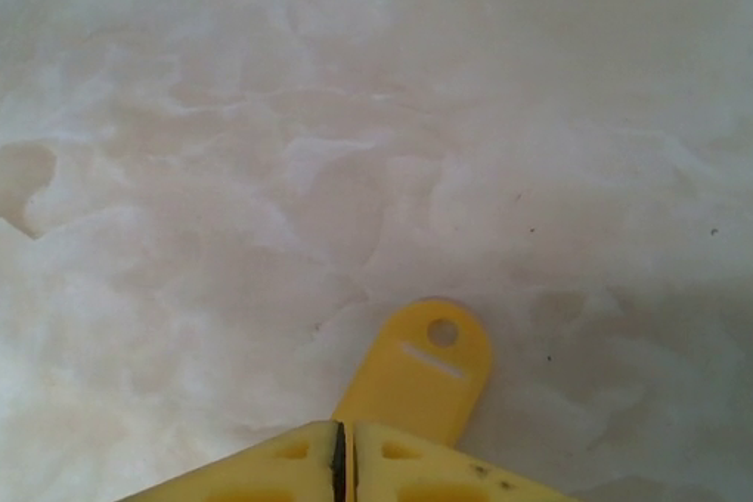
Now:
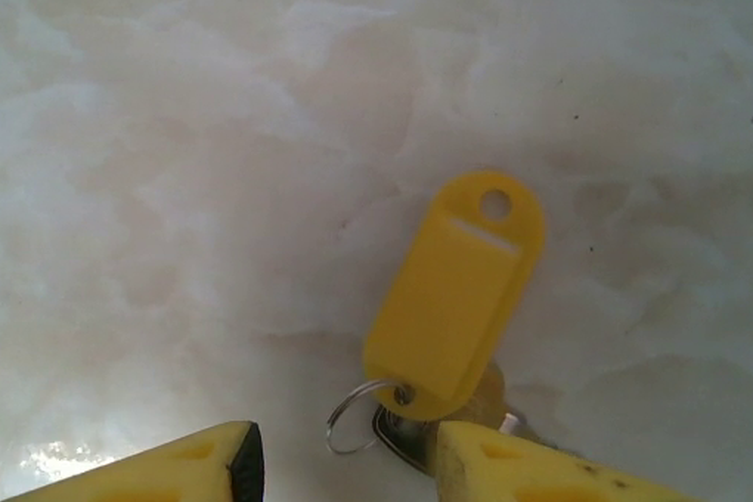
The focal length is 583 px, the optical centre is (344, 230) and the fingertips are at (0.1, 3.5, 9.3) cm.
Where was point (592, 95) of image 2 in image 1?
[548, 210]
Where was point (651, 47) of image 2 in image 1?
[604, 167]
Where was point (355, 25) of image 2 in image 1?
[339, 156]
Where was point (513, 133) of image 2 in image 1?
[472, 246]
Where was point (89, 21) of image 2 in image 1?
[141, 159]
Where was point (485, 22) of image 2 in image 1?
[449, 150]
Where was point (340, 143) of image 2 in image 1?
[319, 254]
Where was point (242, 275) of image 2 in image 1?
[227, 369]
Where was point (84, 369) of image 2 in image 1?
[89, 449]
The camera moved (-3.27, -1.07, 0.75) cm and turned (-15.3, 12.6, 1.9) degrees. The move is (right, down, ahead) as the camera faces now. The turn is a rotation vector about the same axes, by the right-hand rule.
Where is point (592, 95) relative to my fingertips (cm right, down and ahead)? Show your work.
Same point in image 1: (548, 210)
Lens distortion: small
With the camera's turn undone = (548, 210) rotated by (15.3, -12.6, -1.9) degrees = (414, 49)
Shift in x = 414 - 592 = -178 px
Pixels from centre = 414 - 344 = 70 px
Depth = (focal length * move right - pixels from centre * move ahead) / shift = (583 * (-3.27) - 70 * 0.75) / (-178) = (-1906.41 - 52.5) / (-178) = -1958.91 / (-178) = 11.0 cm
Right of the camera = (x - centre x) * depth / focal length = (592 - 344) * 11.0 / 583 = 4.7 cm
Down from the camera = (y - centre y) * depth / focal length = (95 - 230) * 11.0 / 583 = -2.5 cm
From the fingertips = (right, down, depth) - fingertips = (4.7, -2.5, 11.0) - (0.1, 3.5, 9.3) = (4.6, -6.0, 1.7) cm
Is that point where the fingertips would close? no
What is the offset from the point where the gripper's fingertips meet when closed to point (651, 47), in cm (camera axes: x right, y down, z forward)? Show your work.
Same point in image 1: (604, 167)
Lens distortion: small
With the camera's turn undone = (604, 167) rotated by (15.3, -12.6, -1.9) degrees = (468, 4)
Shift in x = 468 - 651 = -183 px
Pixels from centre = 468 - 344 = 124 px
Depth = (focal length * move right - pixels from centre * move ahead) / shift = (583 * (-3.27) - 124 * 0.75) / (-183) = (-1906.41 - 93) / (-183) = -1999.41 / (-183) = 10.9 cm
Right of the camera = (x - centre x) * depth / focal length = (651 - 344) * 10.9 / 583 = 5.7 cm
Down from the camera = (y - centre y) * depth / focal length = (47 - 230) * 10.9 / 583 = -3.4 cm
From the fingertips = (right, down, depth) - fingertips = (5.7, -3.4, 10.9) - (0.1, 3.5, 9.3) = (5.6, -6.9, 1.6) cm
Is that point where the fingertips would close? no
